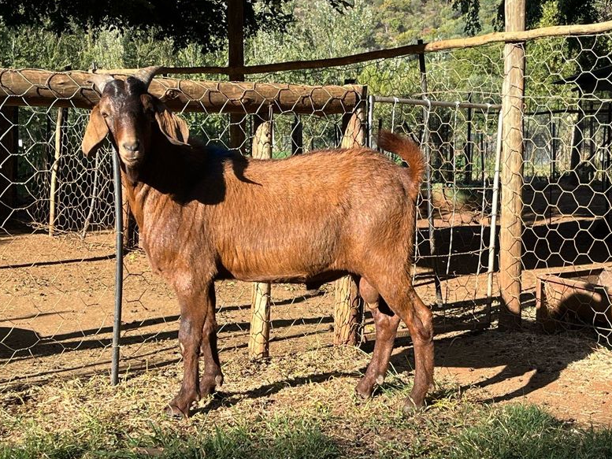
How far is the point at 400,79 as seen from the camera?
83.2ft

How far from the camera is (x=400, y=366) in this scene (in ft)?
18.4

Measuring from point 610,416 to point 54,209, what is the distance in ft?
31.9

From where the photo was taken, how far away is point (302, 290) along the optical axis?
27.9ft

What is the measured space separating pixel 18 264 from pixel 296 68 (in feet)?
15.6

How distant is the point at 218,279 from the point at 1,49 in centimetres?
2007

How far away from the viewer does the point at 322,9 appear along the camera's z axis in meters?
38.9

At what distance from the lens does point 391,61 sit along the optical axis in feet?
102

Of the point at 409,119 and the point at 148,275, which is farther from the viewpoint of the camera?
the point at 409,119

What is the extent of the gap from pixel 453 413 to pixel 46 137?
1156 cm

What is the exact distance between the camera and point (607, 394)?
196 inches

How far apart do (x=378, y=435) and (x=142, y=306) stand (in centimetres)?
429

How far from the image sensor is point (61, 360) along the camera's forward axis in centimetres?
576

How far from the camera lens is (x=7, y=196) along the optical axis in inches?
509

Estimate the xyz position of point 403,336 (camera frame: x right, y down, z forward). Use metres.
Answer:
(0.91, 1.00, 6.48)

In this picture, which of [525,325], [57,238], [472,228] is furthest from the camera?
[472,228]

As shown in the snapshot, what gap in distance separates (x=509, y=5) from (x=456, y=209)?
1084 centimetres

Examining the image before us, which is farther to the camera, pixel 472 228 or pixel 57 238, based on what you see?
pixel 472 228

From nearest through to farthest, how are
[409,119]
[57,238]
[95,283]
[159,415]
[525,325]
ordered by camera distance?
[159,415] → [525,325] → [95,283] → [57,238] → [409,119]

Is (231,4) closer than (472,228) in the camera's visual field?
Yes

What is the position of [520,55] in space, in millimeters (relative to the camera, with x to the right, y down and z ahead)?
(2001, -1626, 6487)

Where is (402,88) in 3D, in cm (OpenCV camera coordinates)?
(376, -552, 2718)

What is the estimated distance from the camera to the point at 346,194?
446 centimetres
